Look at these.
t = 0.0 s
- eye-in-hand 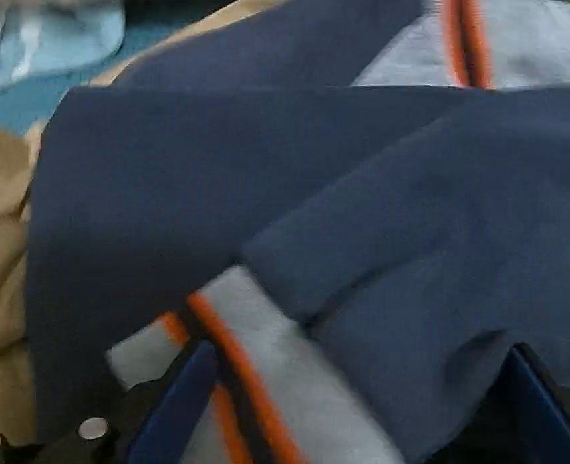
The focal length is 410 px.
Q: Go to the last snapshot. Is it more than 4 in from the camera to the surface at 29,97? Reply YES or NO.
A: YES
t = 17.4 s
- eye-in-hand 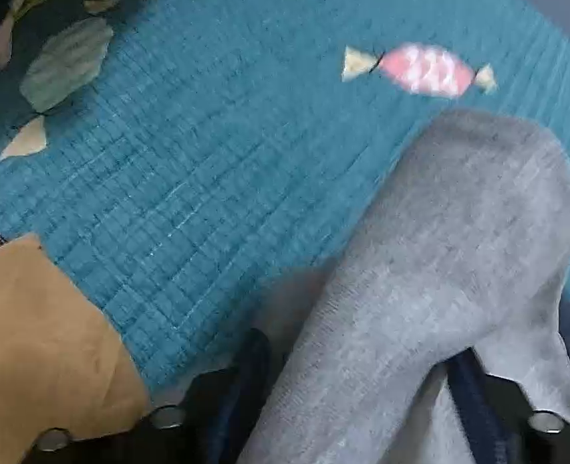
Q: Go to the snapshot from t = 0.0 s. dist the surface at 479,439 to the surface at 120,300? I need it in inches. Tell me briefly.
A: approx 4.4 in
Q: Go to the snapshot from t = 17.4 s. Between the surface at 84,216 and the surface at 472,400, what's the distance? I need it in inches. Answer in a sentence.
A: My estimate is 7.3 in.
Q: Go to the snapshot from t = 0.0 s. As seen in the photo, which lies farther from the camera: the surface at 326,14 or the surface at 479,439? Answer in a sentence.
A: That's the surface at 326,14.
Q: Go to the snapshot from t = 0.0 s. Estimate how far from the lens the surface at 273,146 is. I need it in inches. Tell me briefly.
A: Approximately 5.1 in.
